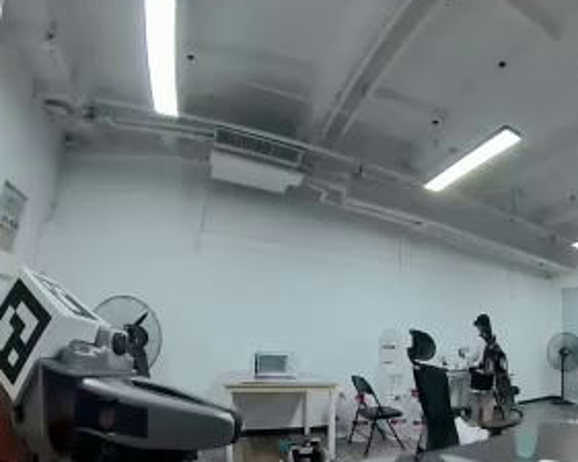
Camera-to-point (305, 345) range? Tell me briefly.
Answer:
Looking through the camera, point (305, 345) is about 3.67 meters away.
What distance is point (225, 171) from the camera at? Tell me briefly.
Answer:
Seen from the camera, point (225, 171) lies at a depth of 3.70 meters.
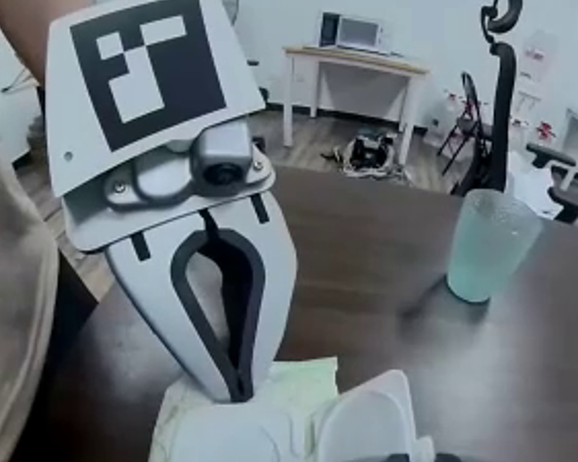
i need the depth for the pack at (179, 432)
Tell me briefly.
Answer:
Measured from the camera, the pack at (179, 432) is 0.15 meters away.
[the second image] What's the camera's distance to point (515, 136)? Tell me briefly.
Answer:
Point (515, 136) is at a depth of 2.27 meters.
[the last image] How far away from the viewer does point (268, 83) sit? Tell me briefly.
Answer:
From the lens, point (268, 83) is about 3.31 meters away.
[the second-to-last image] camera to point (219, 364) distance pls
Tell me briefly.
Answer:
Point (219, 364) has a depth from the camera of 3.44 meters.
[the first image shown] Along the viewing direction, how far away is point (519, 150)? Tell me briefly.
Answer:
The depth of point (519, 150) is 3.41 meters.
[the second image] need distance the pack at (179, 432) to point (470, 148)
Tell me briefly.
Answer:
The distance separating the pack at (179, 432) and point (470, 148) is roughly 3.14 meters.
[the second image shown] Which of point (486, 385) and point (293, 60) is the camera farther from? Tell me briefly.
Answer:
Given point (486, 385) and point (293, 60), the farther one from the lens is point (293, 60).
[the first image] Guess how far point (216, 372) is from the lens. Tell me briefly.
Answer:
The distance from the camera to point (216, 372) is 3.40 meters.
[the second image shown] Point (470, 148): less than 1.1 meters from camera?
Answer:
no
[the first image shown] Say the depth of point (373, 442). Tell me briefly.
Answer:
In camera coordinates, point (373, 442) has a depth of 2.83 meters.
